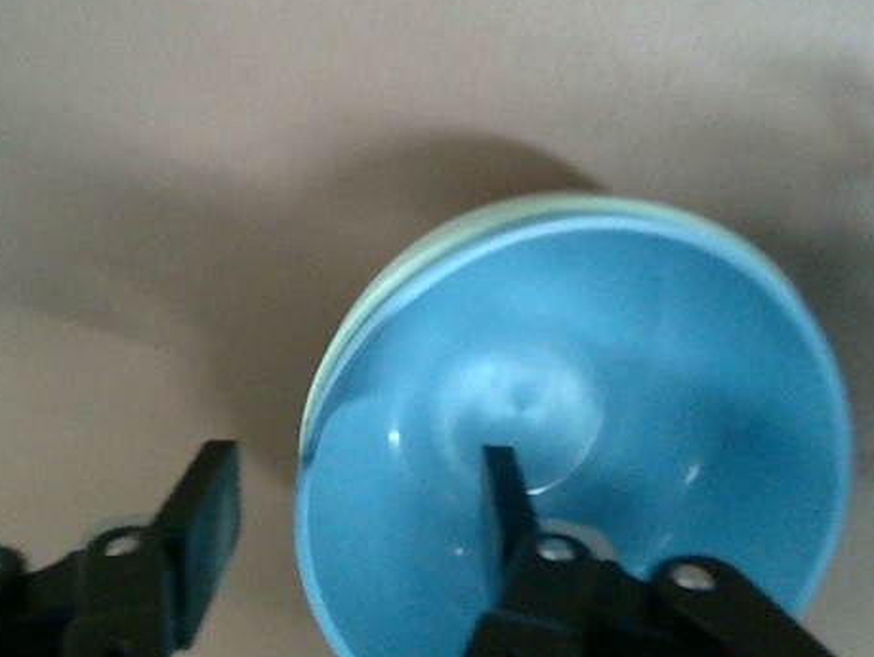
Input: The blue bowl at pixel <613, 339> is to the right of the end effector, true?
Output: Yes
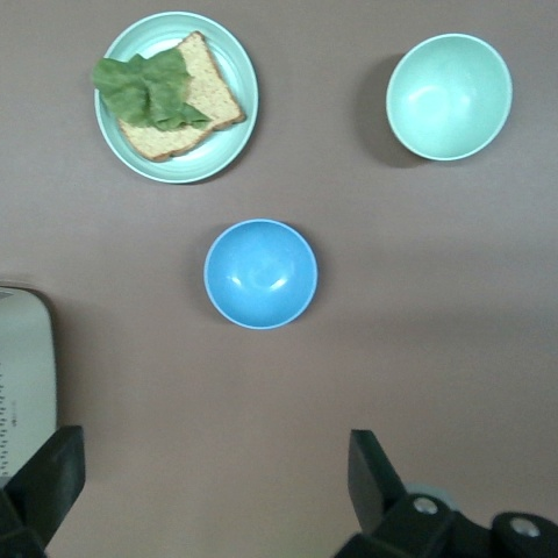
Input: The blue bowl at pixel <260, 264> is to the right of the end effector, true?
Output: Yes
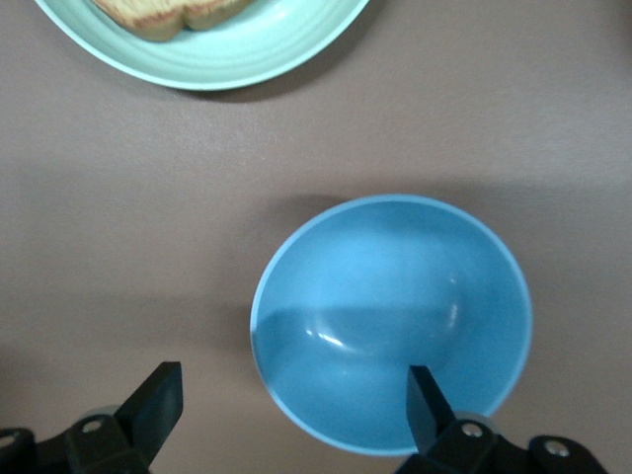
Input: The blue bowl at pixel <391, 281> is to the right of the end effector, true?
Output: Yes
